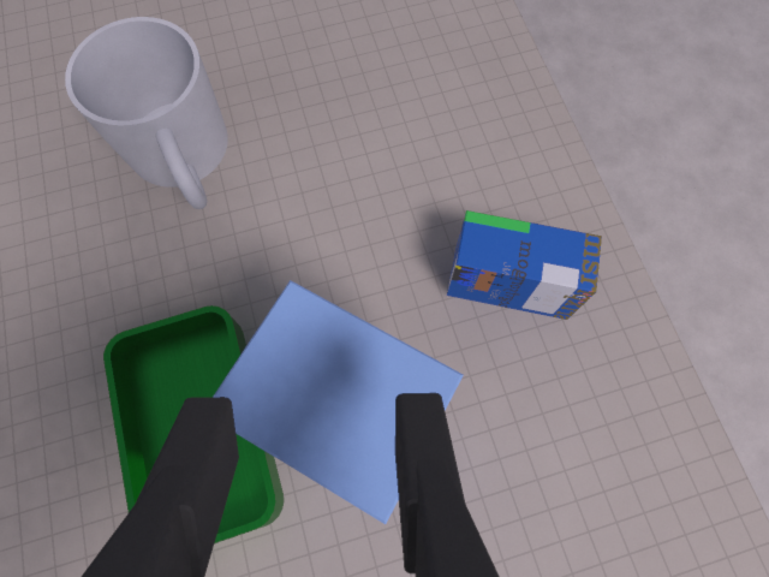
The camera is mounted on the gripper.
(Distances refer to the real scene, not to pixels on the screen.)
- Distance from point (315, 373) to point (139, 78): 28.6 centimeters
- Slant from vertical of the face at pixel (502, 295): 0°
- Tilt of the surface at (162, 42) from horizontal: 88°
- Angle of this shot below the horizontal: 70°
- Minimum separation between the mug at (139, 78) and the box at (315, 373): 11.7 centimeters
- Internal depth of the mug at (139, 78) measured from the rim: 7.2 centimeters
